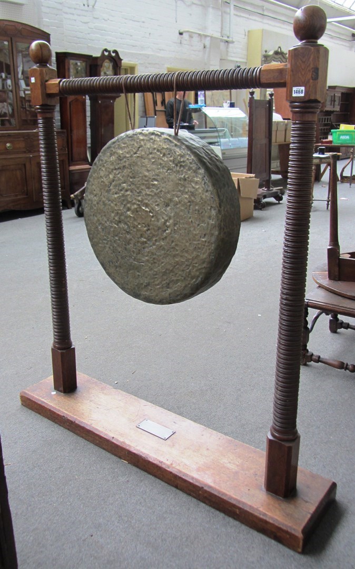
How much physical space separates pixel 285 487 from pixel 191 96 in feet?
27.5

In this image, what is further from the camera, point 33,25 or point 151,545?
point 33,25

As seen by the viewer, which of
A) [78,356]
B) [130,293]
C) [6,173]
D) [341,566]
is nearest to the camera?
[341,566]

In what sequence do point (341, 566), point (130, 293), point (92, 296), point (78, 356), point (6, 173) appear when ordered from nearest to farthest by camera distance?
point (341, 566) < point (130, 293) < point (78, 356) < point (92, 296) < point (6, 173)

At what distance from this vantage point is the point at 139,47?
768 cm

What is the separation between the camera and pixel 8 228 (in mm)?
5152

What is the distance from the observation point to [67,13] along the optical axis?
6.45 m

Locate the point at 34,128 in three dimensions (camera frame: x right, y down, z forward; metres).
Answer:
(-1.63, -1.78, 5.63)

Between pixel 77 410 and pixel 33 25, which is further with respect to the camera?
pixel 33 25

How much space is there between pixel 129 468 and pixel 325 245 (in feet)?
10.7

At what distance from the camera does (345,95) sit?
13.1m

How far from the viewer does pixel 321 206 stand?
248 inches

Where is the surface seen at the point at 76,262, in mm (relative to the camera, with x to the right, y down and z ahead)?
(-817, -176, 3979)

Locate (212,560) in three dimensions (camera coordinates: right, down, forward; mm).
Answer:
(94, 739, 1320)

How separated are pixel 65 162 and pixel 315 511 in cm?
534

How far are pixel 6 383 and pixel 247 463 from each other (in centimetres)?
116

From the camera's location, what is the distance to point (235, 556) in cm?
133

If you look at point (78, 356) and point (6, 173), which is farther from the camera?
point (6, 173)

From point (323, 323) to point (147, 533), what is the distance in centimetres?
178

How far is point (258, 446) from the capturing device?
177cm

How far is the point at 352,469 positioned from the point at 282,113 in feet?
29.6

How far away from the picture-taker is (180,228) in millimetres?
1428

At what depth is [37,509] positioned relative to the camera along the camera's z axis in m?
1.50
